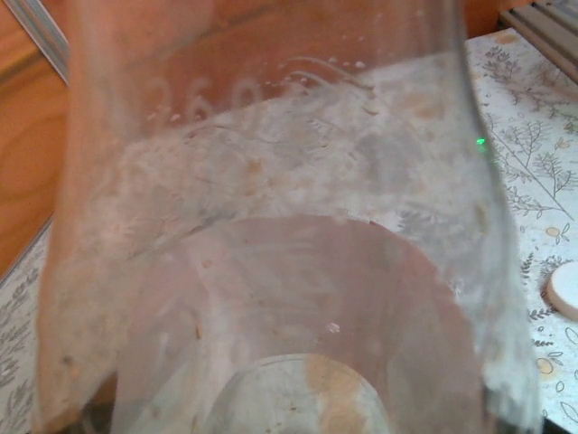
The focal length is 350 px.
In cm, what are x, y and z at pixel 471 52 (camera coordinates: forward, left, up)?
(48.6, -25.4, 22.7)

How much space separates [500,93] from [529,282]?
25.7 centimetres

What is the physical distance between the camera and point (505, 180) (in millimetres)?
307

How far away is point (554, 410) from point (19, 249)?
0.66 metres

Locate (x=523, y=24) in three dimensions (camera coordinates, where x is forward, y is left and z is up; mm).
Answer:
(490, -329, 269)

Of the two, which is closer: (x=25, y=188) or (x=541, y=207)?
(x=541, y=207)

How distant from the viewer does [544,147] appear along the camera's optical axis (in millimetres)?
319

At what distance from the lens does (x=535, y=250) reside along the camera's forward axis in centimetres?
25.3

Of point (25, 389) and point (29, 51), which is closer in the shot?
point (25, 389)

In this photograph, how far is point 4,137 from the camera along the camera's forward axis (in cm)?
54.1

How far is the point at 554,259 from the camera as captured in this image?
0.796ft

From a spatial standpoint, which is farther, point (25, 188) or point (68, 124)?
point (68, 124)

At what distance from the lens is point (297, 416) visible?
22.5cm

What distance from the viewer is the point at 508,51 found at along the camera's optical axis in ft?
1.50

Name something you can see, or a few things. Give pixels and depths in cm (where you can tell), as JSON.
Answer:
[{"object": "bottle", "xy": [271, 226]}, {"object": "loose cap", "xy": [564, 289], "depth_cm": 22.2}]

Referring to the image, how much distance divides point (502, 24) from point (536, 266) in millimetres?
462

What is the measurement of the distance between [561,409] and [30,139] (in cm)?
73.5

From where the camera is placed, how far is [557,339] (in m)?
0.21
